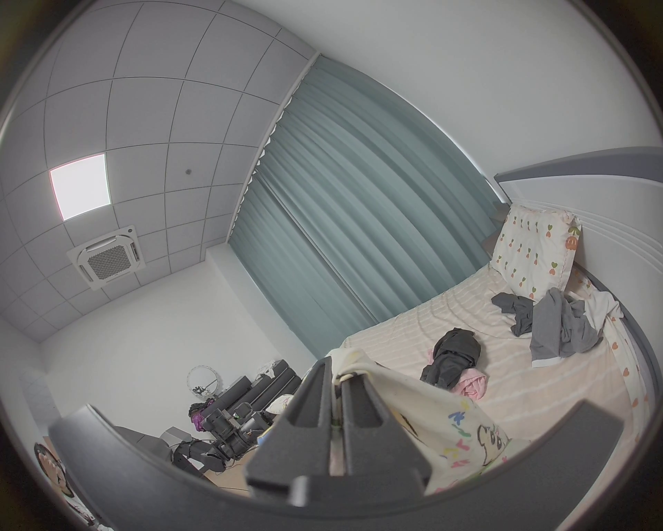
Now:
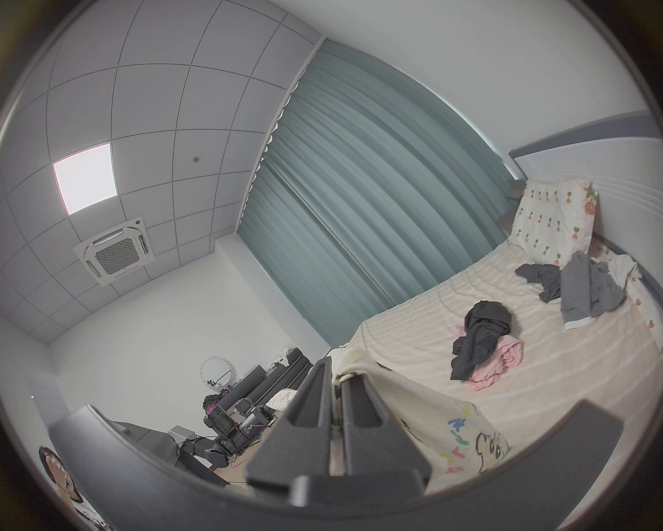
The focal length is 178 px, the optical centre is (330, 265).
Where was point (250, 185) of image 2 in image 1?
[242, 197]
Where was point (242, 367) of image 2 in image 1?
[228, 377]
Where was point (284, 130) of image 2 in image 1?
[276, 145]
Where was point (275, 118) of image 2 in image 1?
[268, 133]
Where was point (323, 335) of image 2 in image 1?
[310, 348]
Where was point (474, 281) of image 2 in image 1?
[452, 305]
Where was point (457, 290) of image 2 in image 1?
[435, 314]
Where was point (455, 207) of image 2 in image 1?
[439, 228]
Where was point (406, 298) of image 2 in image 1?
[389, 317]
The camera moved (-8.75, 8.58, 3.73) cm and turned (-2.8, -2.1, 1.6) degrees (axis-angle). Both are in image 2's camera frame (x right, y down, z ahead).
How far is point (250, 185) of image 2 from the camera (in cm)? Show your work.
Match in image 1: (242, 197)
Lens distortion: too large to triangulate
Estimated depth ≈ 251.0 cm
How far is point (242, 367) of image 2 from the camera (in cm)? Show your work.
Match in image 1: (228, 377)
Lens distortion: too large to triangulate
Estimated depth ≈ 240.4 cm
